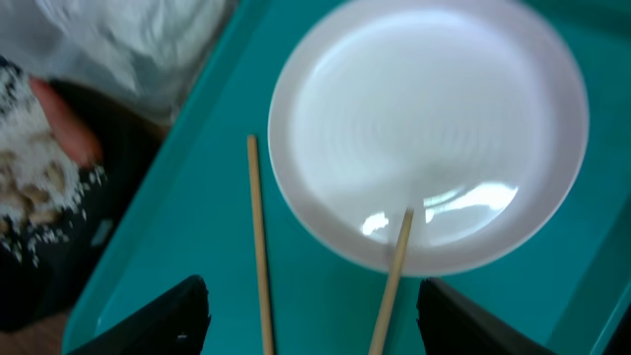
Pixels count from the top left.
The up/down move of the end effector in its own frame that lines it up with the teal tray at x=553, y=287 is 6.2cm down.
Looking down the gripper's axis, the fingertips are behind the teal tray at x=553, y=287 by 6.8cm.
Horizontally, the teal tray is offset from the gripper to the right.
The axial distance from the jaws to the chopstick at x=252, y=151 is 15.4cm.
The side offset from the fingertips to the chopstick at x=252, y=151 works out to 4.6cm left.
